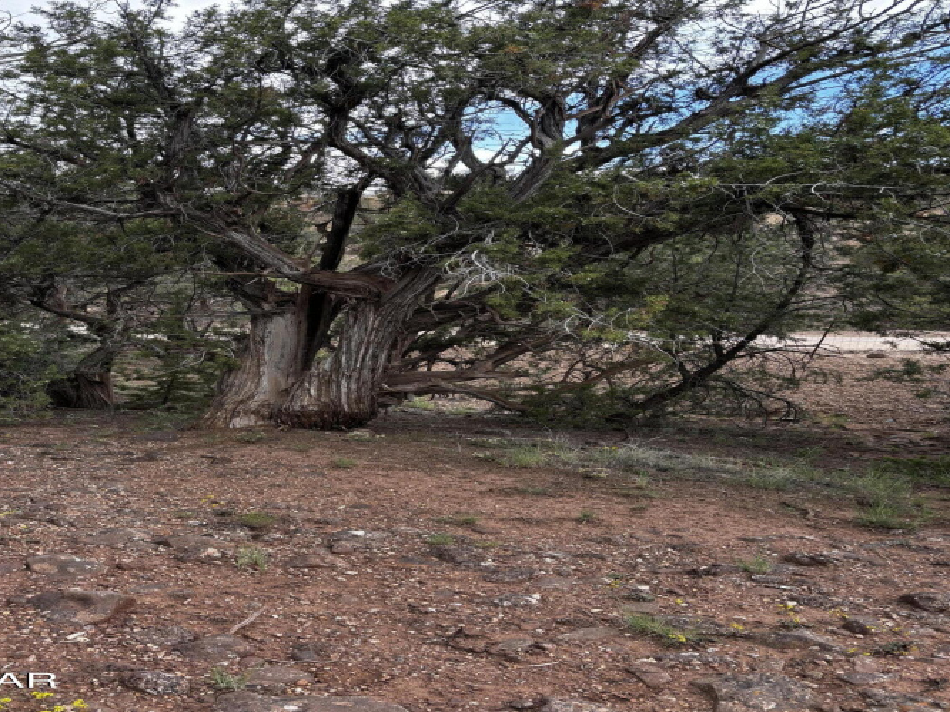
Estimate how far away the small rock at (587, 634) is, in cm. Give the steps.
Edges: (557, 638), (617, 631)
Real span ≈ 25.3 cm
Apparent span = sqrt((617 - 557)^2 + (638 - 631)^2) = 60 px
Focal length ≈ 940 px
Depth = focal length * real span / apparent span = 940 * 25.3 / 60 = 396.4 cm
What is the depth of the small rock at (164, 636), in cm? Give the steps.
Edges: (135, 638), (194, 634)
Real span ≈ 24.3 cm
Apparent span = sqrt((194 - 135)^2 + (638 - 634)^2) = 59 px
Depth = focal length * real span / apparent span = 940 * 24.3 / 59 = 387.2 cm
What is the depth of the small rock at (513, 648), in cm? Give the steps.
Edges: (487, 649), (533, 648)
Real span ≈ 18.4 cm
Apparent span = sqrt((533 - 487)^2 + (649 - 648)^2) = 46 px
Depth = focal length * real span / apparent span = 940 * 18.4 / 46 = 376.0 cm
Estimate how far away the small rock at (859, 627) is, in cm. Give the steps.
Edges: (841, 622), (878, 629)
Real span ≈ 16.3 cm
Apparent span = sqrt((878 - 841)^2 + (629 - 622)^2) = 38 px
Depth = focal length * real span / apparent span = 940 * 16.3 / 38 = 403.2 cm
